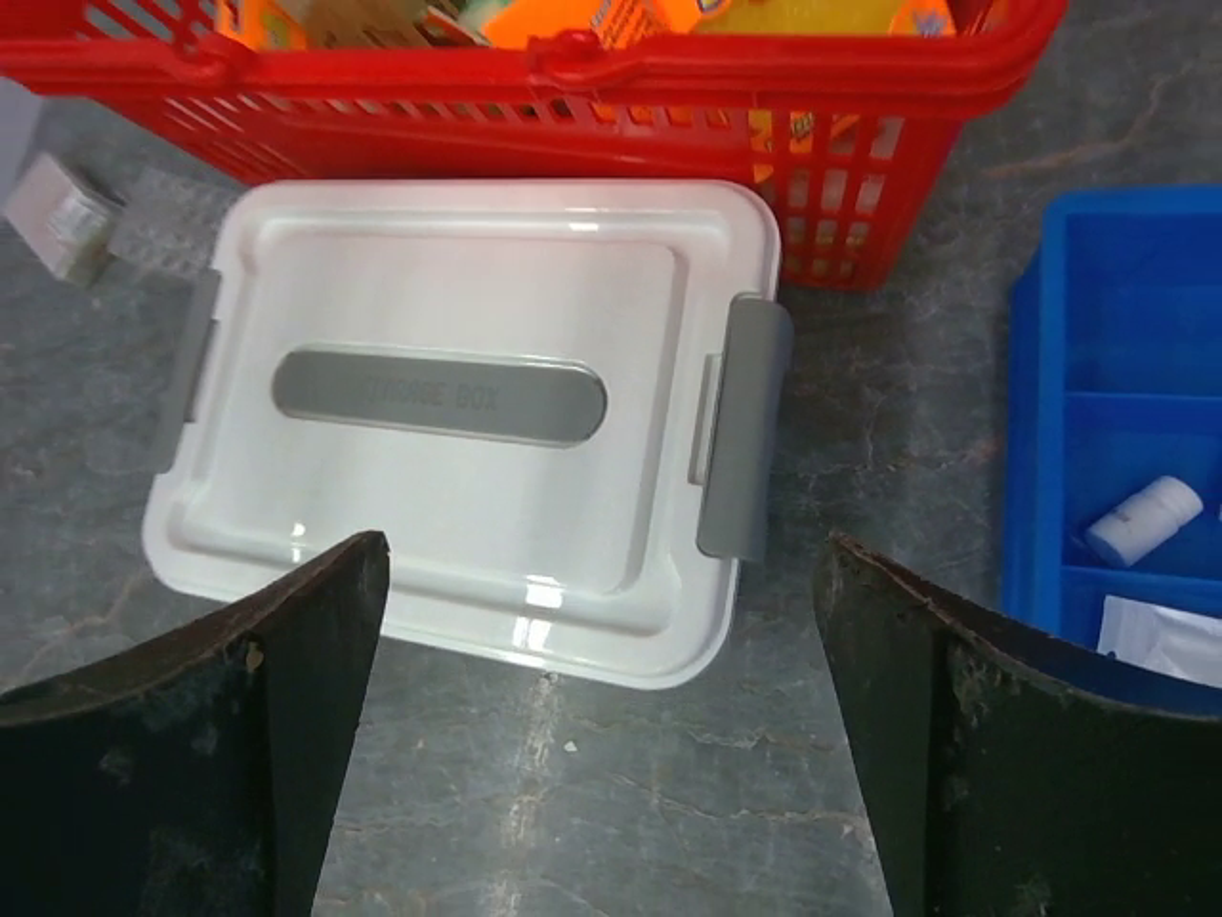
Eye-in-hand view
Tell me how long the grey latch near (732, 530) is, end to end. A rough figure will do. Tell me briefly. Around 102 mm, longest side.
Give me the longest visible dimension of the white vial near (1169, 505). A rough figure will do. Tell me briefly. Maybe 52 mm.
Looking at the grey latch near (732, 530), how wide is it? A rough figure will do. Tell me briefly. About 24 mm across.
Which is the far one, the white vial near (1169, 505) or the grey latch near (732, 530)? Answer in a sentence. The white vial, it's more distant.
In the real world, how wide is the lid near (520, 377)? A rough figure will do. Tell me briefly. 210 mm wide.
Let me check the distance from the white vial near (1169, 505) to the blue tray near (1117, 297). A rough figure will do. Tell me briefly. roughly 120 mm
